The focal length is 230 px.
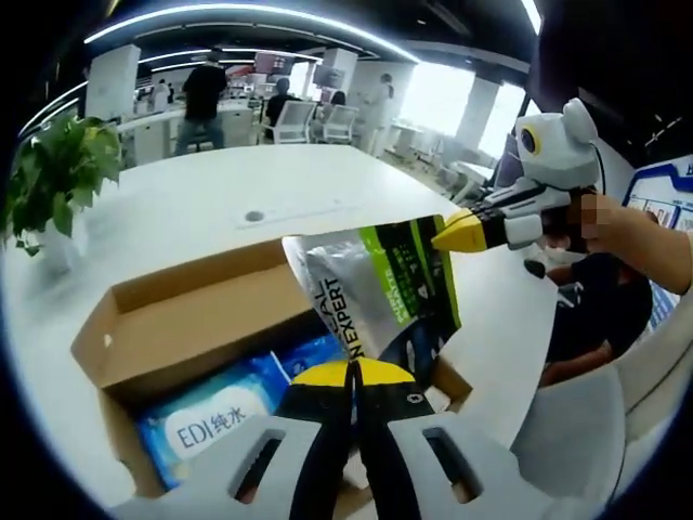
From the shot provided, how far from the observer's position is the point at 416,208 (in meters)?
0.66

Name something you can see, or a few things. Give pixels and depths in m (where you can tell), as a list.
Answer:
- blue wipes pack (211, 416): 0.129 m
- open cardboard shoe box (162, 309): 0.201 m
- seated person (590, 314)

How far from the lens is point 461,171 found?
2138mm

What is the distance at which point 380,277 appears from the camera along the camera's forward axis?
0.15 meters

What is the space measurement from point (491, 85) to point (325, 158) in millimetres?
4865

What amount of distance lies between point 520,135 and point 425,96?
550.0 centimetres

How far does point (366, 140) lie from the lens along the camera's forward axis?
341.8 cm

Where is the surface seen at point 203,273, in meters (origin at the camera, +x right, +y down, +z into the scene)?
(-0.198, 0.020, 0.252)

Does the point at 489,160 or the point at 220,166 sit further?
the point at 489,160

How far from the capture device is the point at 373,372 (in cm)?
9.2

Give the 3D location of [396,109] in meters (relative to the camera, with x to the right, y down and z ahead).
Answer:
(1.000, -3.520, 4.550)

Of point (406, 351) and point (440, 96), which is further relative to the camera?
point (440, 96)

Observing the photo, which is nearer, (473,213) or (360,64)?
(473,213)

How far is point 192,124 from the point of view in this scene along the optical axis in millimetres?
1706

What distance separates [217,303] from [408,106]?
5.66m

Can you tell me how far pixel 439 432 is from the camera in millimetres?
52

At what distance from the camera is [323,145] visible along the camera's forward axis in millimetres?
1027

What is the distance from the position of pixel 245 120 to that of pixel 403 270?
3067mm
